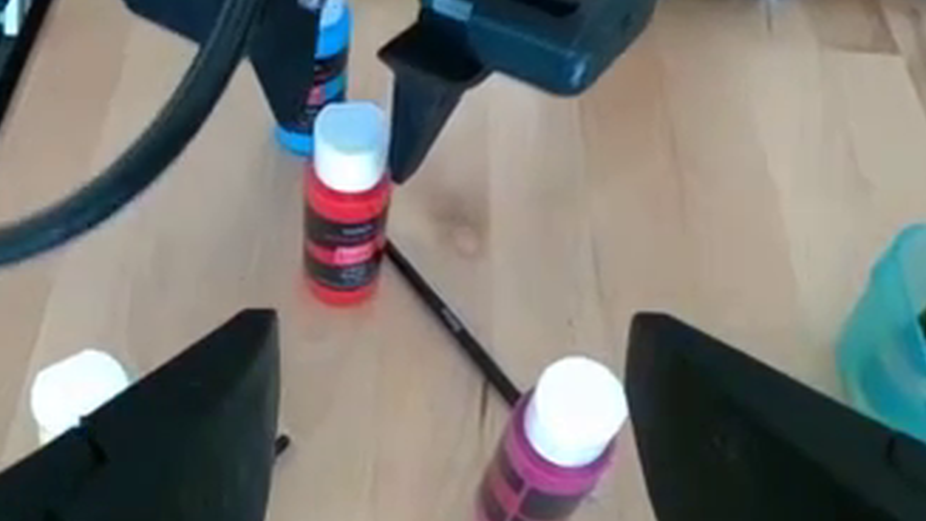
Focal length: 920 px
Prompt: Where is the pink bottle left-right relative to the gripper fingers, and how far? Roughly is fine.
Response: right: 42 millimeters

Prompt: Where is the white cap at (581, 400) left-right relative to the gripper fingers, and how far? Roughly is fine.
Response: right: 49 millimeters

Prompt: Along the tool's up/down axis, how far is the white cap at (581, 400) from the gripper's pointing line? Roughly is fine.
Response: down: 95 millimeters

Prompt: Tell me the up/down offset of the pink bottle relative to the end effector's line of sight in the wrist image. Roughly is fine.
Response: down: 112 millimeters

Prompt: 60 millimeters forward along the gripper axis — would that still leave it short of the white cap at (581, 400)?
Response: yes

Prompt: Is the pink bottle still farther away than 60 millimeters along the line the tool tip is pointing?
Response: yes

